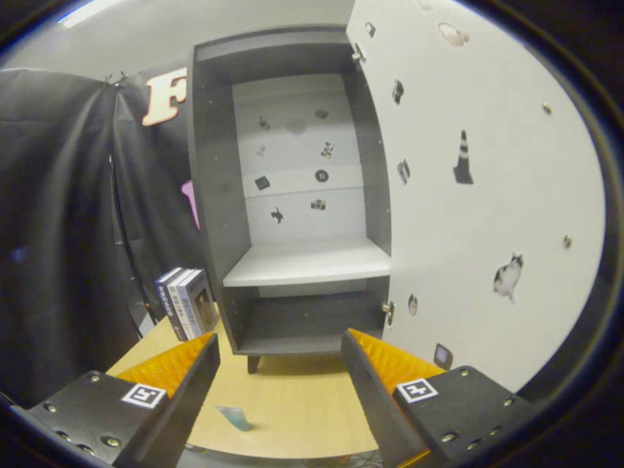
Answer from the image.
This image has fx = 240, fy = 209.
depth of pixel x=175, y=215
a. 82 cm
b. 160 cm
a
how far away is pixel x=190, y=363 from the camera in this shot
a. 9 cm
b. 5 cm
c. 2 cm
d. 19 cm
a
How far does the camera sit from pixel x=174, y=302?
a. 40 cm
b. 94 cm
c. 61 cm
d. 143 cm
c
pixel x=409, y=193 or pixel x=190, y=316 nearer to camera
a. pixel x=190, y=316
b. pixel x=409, y=193
b
Estimate depth: pixel x=323, y=225.
a. 43 cm
b. 111 cm
c. 69 cm
c
